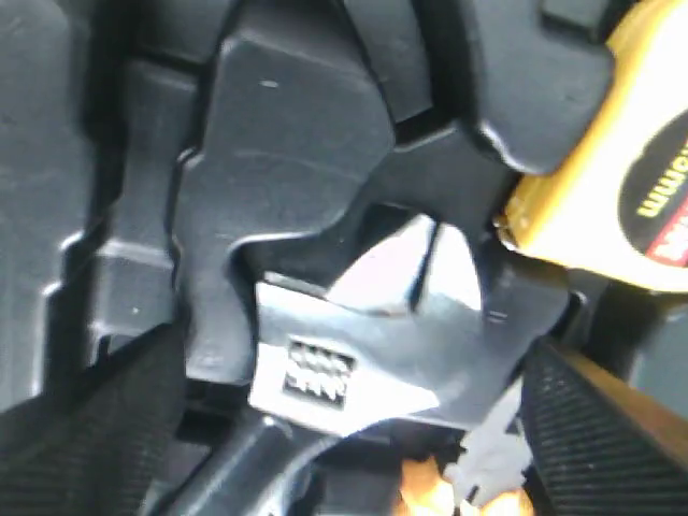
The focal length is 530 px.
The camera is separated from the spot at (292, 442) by 5.3 inches.
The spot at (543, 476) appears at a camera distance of 4.3 inches.
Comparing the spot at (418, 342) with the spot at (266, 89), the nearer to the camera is the spot at (266, 89).
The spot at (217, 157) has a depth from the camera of 4.2 inches.
